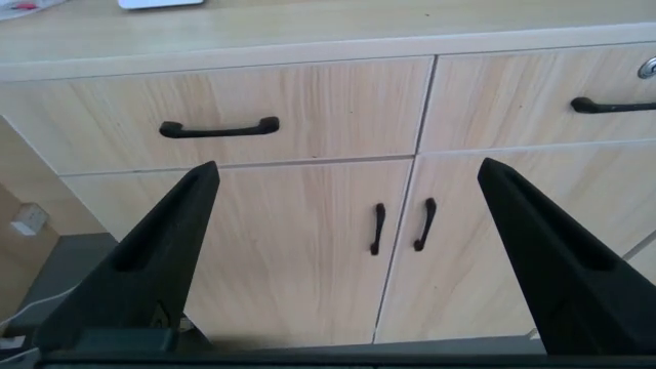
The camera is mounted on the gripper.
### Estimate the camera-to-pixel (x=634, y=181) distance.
Somewhere near 552 mm.

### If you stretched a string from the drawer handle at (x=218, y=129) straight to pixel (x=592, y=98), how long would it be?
~447 mm

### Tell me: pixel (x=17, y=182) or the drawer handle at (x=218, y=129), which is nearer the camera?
the drawer handle at (x=218, y=129)

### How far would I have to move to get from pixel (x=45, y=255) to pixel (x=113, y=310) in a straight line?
Approximately 1611 mm.

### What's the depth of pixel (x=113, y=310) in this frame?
Estimated at 65 mm.

